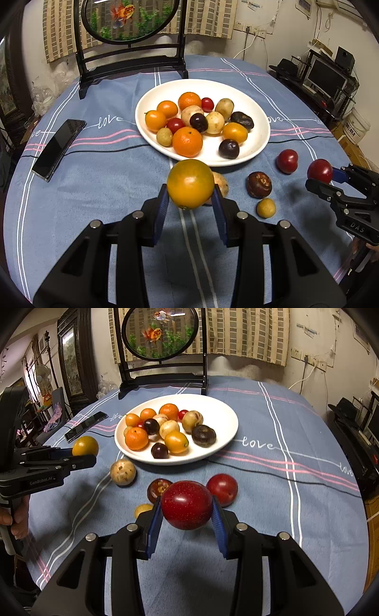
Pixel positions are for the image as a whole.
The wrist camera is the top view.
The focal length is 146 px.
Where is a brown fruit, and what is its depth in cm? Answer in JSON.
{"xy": [258, 185], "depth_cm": 17.6}
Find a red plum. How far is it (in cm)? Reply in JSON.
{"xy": [286, 161], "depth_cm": 19.9}
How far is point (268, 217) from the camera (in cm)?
15.3
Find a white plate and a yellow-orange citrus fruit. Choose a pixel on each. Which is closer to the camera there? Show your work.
White plate: at (260, 132), depth ≈ 24.7 cm
Yellow-orange citrus fruit: at (190, 183), depth ≈ 9.7 cm
Depths: 9.7 < 24.7
Closer: yellow-orange citrus fruit
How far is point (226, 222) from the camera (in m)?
0.074
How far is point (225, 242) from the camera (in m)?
0.065
